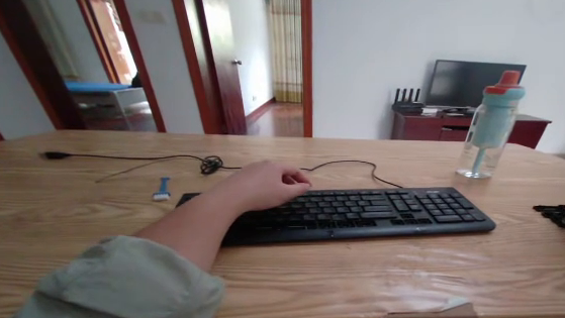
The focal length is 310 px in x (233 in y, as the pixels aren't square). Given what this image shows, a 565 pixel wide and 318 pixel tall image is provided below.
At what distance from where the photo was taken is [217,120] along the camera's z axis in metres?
3.100

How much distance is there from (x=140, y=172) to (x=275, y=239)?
1.207 ft

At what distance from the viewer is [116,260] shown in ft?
0.754

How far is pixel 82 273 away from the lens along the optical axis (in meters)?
0.220

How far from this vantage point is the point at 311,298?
10.39 inches

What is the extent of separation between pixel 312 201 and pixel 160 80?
2610 mm

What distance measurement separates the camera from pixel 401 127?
2402 millimetres

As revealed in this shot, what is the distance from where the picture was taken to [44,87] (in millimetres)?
3042

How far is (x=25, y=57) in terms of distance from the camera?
2.795 meters

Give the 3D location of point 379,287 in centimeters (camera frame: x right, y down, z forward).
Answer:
(9.3, 16.3, 26.8)

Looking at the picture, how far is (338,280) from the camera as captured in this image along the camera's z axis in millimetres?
284

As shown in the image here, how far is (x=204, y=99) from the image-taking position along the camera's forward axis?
2.911 meters

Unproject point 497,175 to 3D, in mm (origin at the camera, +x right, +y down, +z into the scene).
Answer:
(442, 35, 581)

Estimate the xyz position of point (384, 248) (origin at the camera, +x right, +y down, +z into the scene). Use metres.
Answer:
(0.119, 0.136, 0.335)
